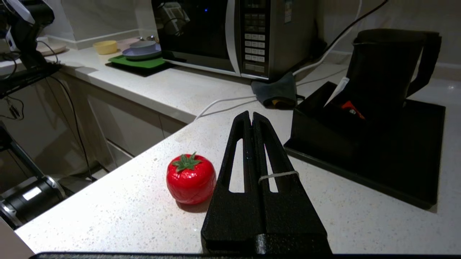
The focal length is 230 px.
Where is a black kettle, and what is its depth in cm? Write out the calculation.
Pixel: (388, 48)
Edge pixels: (382, 114), (399, 29)
Size in the image = √((399 - 382)² + (114 - 29)²) = 87 px
Physical size ≈ 17.3 cm
Distance from the camera = focal length × physical size / size in the image = 230 × 17.3 / 87 = 45.7 cm
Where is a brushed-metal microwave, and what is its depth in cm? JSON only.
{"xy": [239, 38], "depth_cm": 66.2}
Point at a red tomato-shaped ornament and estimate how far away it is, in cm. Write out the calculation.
Pixel: (191, 175)
Edge pixels: (187, 154), (195, 203)
Size in the image = √((195 - 187)² + (203 - 154)²) = 50 px
Physical size ≈ 7.8 cm
Distance from the camera = focal length × physical size / size in the image = 230 × 7.8 / 50 = 35.9 cm
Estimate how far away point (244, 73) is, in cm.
71.7
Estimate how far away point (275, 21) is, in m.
0.606
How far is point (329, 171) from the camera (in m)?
0.418
